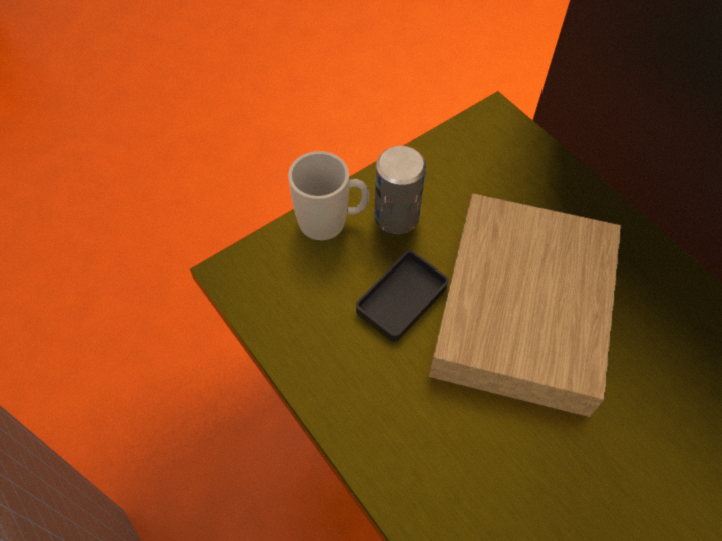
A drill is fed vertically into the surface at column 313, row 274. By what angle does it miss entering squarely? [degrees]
0 deg.
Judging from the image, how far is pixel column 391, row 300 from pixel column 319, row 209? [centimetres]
16cm.
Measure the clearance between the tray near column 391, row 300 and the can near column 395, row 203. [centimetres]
4cm.
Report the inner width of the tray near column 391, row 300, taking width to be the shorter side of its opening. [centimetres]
7cm.
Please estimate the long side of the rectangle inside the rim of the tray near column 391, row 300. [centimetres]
11cm.
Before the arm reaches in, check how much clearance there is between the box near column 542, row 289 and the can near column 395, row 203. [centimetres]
7cm.
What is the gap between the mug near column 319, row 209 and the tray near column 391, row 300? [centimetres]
9cm.
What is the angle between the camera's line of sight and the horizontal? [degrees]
59 deg.
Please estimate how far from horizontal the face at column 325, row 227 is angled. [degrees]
85 deg.
